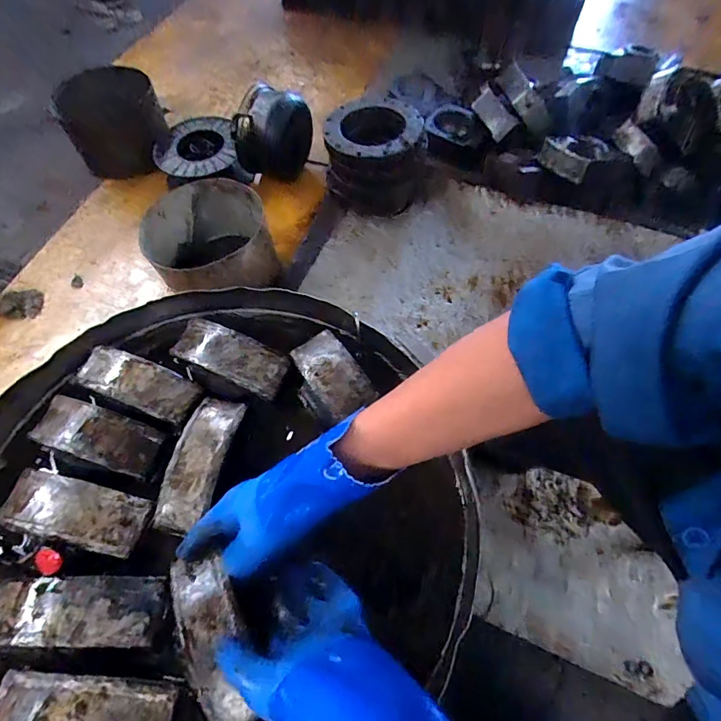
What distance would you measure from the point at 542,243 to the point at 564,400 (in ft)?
3.480

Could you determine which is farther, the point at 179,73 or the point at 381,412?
the point at 179,73

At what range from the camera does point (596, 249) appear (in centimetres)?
120.9

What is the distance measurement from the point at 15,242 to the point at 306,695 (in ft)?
4.874

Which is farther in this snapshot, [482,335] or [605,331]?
[482,335]

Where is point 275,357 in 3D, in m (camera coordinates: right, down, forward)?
(-0.109, -0.004, 0.557)

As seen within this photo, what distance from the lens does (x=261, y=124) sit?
1.156 m

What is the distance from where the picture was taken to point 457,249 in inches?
47.29

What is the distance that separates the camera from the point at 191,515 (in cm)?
47.5

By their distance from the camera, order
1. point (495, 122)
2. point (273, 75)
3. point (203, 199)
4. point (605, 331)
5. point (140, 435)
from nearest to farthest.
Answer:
point (605, 331) → point (140, 435) → point (203, 199) → point (495, 122) → point (273, 75)

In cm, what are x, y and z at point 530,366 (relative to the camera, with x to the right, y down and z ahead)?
(11.8, 0.4, 30.1)

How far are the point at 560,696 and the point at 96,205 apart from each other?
160.6cm

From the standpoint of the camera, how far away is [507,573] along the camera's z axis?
29.77 inches

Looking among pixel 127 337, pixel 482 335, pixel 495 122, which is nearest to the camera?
pixel 482 335

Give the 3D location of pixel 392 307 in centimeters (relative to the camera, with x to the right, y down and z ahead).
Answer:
(8.0, -13.2, 108.3)

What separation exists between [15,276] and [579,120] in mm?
1881

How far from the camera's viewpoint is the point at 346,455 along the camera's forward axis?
37.4 centimetres

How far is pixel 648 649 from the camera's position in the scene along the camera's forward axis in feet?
2.362

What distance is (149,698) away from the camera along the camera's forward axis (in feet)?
1.285

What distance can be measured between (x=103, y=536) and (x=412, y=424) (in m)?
0.359

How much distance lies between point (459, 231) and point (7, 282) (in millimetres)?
1251

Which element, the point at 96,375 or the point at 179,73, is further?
the point at 179,73

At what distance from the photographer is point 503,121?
141.6cm
